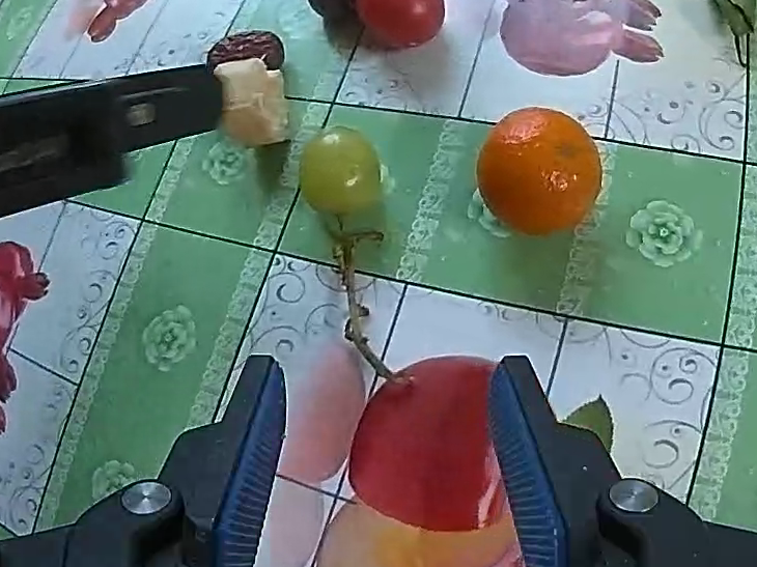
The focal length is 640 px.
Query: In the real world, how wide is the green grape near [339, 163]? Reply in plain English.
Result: To grasp the green grape near [339, 163], the gripper must open about 2.5 cm.
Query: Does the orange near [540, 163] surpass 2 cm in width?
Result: yes
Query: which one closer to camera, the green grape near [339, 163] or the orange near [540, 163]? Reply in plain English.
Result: Looking at the green grape near [339, 163] and the orange near [540, 163], the camera sits closer to the orange.
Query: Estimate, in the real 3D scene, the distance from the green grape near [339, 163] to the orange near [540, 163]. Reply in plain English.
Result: A straight line from the green grape near [339, 163] to the orange near [540, 163] would be 6.1 cm long.
